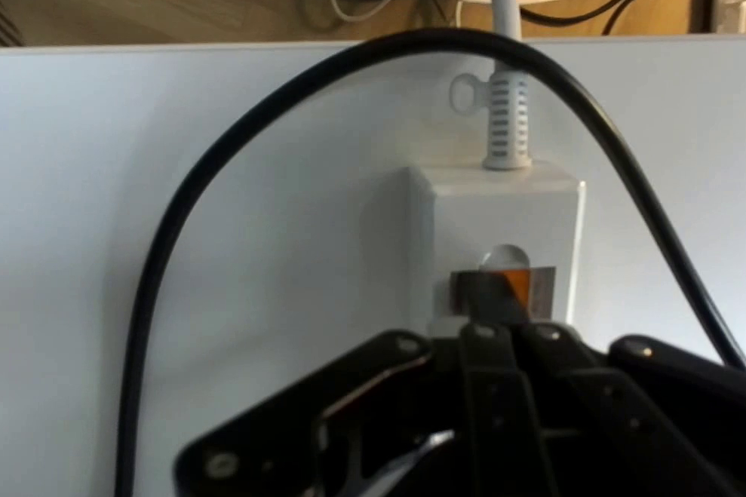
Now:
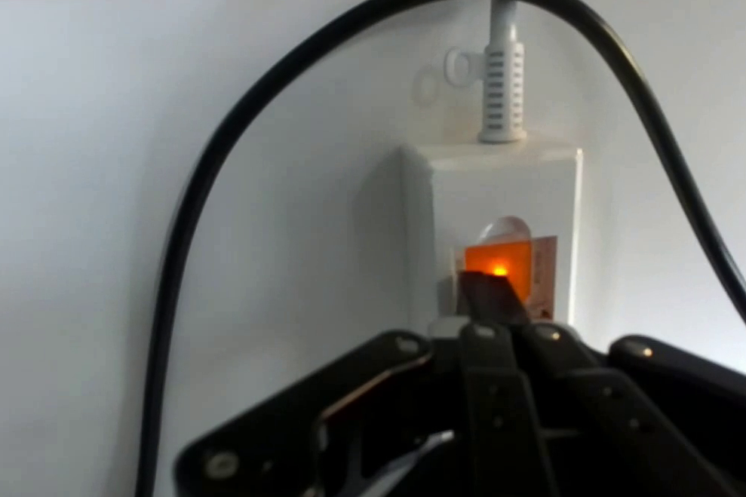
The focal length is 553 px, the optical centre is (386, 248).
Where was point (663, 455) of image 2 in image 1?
on the gripper
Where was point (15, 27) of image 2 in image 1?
[10, 80]
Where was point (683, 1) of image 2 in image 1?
[664, 59]
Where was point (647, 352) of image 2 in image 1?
on the gripper
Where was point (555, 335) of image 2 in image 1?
on the gripper
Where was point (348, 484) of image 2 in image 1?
on the gripper
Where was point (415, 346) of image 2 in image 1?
on the gripper
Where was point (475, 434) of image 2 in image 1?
on the gripper
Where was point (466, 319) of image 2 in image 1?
on the gripper
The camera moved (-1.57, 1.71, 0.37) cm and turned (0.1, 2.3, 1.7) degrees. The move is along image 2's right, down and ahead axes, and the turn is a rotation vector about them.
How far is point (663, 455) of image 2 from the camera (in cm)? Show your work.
Match in image 1: it moves with the camera, so can't triangulate
Depth ≈ 8.1 cm
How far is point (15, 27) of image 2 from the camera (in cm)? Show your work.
Match in image 1: (10, 80)
Lens distortion: small
With the camera's turn undone = (10, 80) rotated by (-0.1, -2.3, -1.7) degrees = (-28, 88)
Disparity in y = 88 − 27 = 61 px
Pixels from centre = 88 − 248 = -160 px
Depth = (focal length × move down − pixels from centre × move ahead) ÷ disparity = (553 × 1.71 − (-160) × 0.37) ÷ 61 = (945.63 − (-59.2)) ÷ 61 = 1004.83 ÷ 61 = 16.5 cm
